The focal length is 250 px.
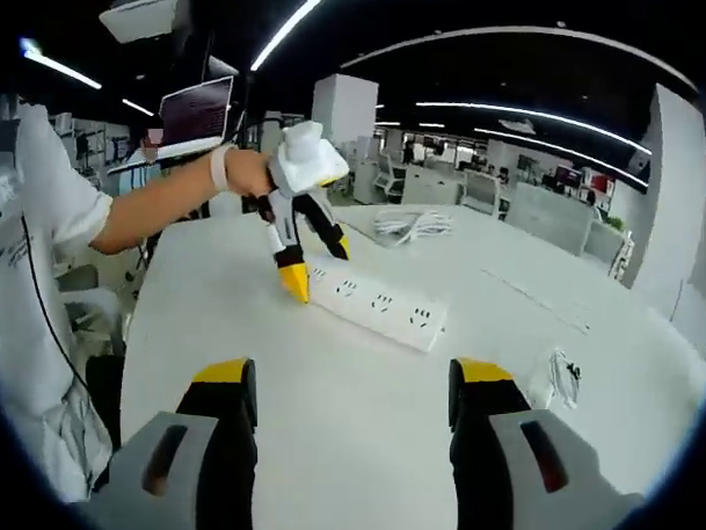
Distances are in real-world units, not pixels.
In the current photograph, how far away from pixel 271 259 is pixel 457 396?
35.4 cm

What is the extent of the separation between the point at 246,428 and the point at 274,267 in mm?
311

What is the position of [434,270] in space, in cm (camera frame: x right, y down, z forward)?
(14.3, 1.1, 41.6)

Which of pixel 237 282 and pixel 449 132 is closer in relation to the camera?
pixel 237 282

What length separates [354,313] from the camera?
270 millimetres

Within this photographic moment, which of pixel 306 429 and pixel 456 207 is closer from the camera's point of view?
pixel 306 429

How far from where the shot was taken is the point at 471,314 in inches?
12.03

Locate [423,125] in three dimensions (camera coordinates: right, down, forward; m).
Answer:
(1.555, -3.036, 4.592)

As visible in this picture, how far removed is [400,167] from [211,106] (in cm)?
293.4

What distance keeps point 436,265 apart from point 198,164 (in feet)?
1.388

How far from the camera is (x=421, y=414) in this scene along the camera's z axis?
171mm

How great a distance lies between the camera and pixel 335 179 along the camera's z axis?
0.268 metres

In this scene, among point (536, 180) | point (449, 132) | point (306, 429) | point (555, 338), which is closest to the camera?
point (306, 429)

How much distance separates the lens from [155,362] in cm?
16.5

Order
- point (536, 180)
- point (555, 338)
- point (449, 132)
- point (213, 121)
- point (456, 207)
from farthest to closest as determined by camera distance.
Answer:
point (449, 132)
point (536, 180)
point (456, 207)
point (213, 121)
point (555, 338)

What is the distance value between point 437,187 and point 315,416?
9.534 ft

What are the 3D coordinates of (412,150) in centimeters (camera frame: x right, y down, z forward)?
(120.7, -232.9, 450.4)

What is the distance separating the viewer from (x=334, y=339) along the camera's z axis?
0.245 m

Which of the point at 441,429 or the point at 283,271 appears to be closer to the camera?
the point at 441,429

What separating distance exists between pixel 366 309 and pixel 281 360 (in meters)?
0.106

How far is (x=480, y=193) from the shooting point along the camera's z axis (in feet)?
7.317

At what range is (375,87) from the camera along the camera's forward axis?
4229mm

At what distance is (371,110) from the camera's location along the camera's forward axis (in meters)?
4.424
